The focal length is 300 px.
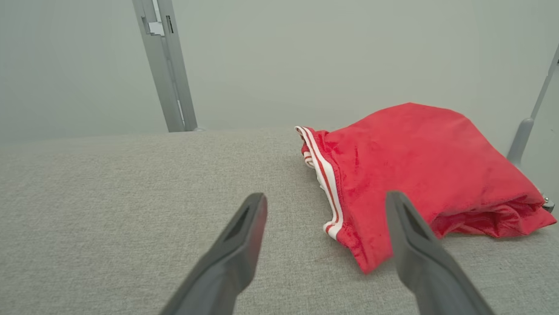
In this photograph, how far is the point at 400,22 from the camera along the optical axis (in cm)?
68.5

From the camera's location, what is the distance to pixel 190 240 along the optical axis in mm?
259

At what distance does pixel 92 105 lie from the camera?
0.768 m

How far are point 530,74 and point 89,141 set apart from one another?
101.4 centimetres

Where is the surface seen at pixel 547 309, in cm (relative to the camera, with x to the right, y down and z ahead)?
(19.8, 11.2, 18.8)

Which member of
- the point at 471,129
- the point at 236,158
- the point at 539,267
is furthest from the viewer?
the point at 236,158

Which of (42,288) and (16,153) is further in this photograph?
(16,153)

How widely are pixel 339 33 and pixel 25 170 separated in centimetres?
62.4

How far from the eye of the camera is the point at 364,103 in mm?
783

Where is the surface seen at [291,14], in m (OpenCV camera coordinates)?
(0.030, -0.316, 0.683)

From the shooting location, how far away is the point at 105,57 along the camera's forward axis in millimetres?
716

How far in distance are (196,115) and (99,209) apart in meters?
0.527

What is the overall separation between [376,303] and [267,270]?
0.084 metres

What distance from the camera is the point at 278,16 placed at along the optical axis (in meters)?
0.685

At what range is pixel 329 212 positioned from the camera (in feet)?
0.926

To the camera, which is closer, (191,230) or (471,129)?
(191,230)

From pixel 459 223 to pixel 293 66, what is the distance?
1.915ft

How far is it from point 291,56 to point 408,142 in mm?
510

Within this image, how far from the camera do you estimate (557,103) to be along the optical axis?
183.5 centimetres

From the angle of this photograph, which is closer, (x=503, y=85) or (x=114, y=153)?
(x=114, y=153)

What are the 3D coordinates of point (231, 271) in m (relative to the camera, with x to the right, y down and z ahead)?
(-0.012, 0.030, 0.078)

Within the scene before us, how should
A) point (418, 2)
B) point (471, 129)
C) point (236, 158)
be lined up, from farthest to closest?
point (418, 2) → point (236, 158) → point (471, 129)

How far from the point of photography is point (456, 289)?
0.205ft
